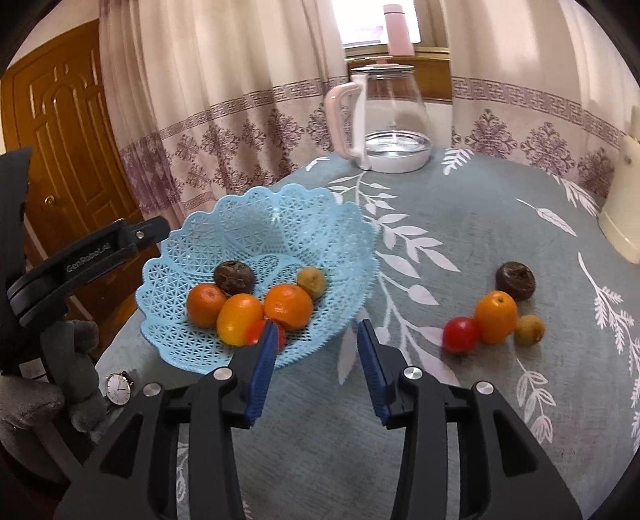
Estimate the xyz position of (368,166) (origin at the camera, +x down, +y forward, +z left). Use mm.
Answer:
(-172, 405, -89)

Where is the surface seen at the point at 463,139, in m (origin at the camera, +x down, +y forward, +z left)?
(-0.271, 0.416, -0.316)

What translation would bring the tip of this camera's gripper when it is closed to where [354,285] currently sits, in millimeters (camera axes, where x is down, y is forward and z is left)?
(-20, 60, -27)

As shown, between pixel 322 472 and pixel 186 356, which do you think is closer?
pixel 322 472

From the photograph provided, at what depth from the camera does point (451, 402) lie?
6.5 cm

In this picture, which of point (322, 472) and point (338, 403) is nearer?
point (322, 472)

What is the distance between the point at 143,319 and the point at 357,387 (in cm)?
23.9

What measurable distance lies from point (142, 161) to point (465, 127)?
146.1 cm

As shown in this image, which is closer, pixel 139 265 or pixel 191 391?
pixel 191 391

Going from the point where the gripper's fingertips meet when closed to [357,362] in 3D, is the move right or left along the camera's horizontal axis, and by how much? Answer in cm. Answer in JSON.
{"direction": "right", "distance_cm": 2.8}

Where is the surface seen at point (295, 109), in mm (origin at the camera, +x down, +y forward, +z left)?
(-422, 574, 63)

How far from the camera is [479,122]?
1.247ft

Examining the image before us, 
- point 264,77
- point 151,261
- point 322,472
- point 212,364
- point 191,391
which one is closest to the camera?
point 191,391

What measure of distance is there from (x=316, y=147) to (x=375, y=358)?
642 mm

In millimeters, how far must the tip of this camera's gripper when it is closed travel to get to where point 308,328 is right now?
61

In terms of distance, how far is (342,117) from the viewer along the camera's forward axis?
13.07 inches

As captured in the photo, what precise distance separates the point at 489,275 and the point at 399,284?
9.4cm

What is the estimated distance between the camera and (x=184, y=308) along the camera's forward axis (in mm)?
206

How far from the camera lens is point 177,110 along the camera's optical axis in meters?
0.828

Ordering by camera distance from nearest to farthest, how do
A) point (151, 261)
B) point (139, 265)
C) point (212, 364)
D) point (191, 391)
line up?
point (191, 391) → point (212, 364) → point (151, 261) → point (139, 265)

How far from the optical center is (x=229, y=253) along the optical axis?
268 millimetres

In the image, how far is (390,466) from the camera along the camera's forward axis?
0.351 ft

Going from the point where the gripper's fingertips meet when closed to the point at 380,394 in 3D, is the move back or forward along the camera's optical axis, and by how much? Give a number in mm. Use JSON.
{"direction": "back", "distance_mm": 53}

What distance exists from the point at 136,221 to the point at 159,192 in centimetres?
44.4

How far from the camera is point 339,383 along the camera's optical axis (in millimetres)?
159

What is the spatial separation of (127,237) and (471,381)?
23.2cm

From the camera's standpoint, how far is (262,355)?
0.304ft
